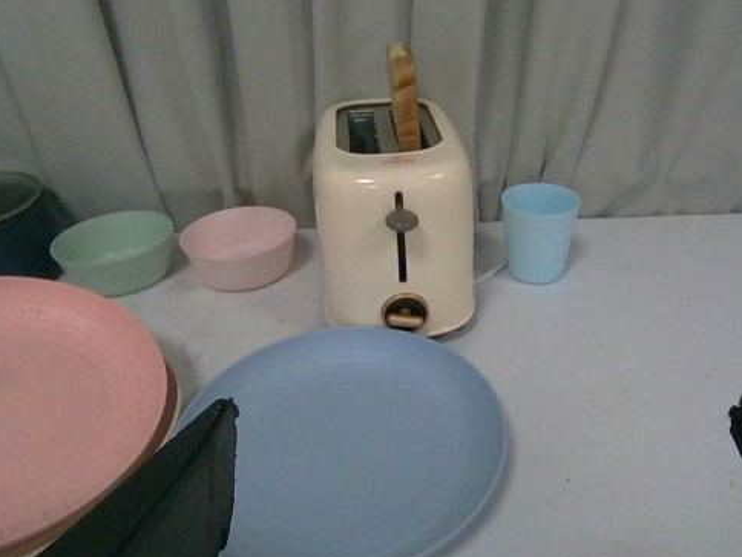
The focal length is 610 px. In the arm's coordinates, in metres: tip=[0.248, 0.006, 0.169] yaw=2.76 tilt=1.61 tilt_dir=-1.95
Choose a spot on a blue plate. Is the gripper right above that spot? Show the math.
Blue plate: at (351, 450)
Spot straight below the gripper: below the picture
Offset right in the picture ≈ -0.059 m
Offset up in the picture ≈ 0.244 m
Picture right, in the arm's axes = (cos(yaw), sin(yaw)) = (cos(2.76), sin(2.76)) = (-0.928, 0.372)
Picture up, in the arm's axes = (-sin(yaw), cos(yaw)) = (-0.372, -0.928)
Move = offset right * picture right + offset up * picture up = -0.059 * (-0.928, 0.372) + 0.244 * (-0.372, -0.928) = (-0.036, -0.248) m
Target = tip + move = (0.248, 0.006) + (-0.036, -0.248) = (0.212, -0.242) m
Length of the move = sqrt((-0.036)^2 + (-0.248)^2) = 0.251 m
Lined up (within 0.02 m)? 0.251 >= 0.02, so no
